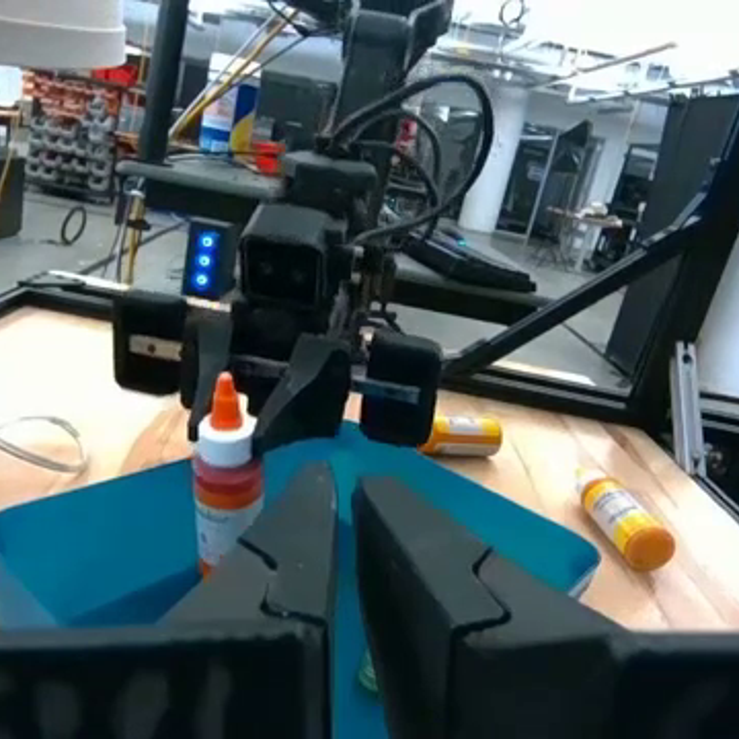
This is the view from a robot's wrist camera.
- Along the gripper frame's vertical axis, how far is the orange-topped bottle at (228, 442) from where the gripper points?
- Move the gripper 7.2 cm down.
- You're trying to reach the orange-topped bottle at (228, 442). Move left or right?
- Left!
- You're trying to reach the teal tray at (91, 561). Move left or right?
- Left!
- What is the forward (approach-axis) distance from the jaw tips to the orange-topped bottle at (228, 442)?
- Roughly 16.8 cm ahead of the tips.
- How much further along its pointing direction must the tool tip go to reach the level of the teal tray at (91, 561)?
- Around 19.2 cm to go.
